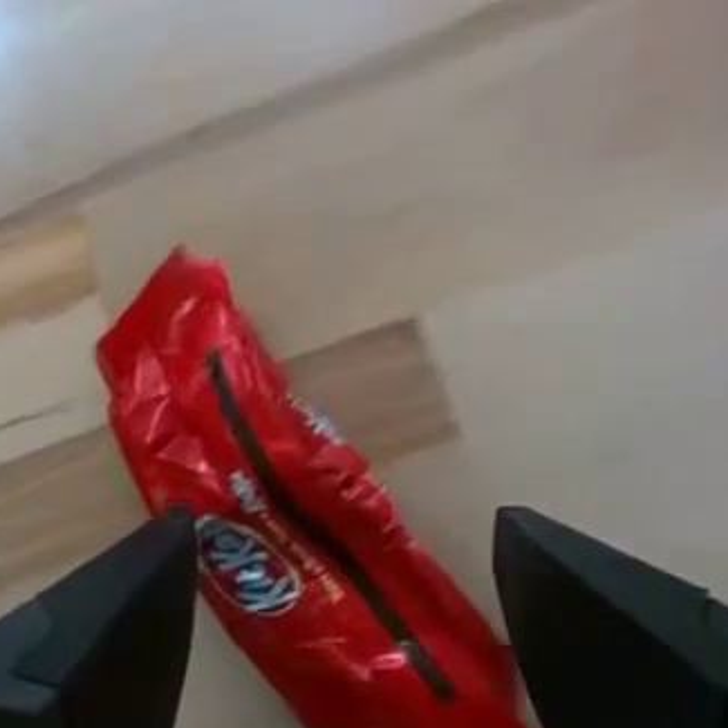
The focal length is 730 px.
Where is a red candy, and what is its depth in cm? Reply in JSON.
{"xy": [299, 563], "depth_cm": 11.0}
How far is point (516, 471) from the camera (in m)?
0.121
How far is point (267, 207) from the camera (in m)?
0.135
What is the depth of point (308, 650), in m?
0.108
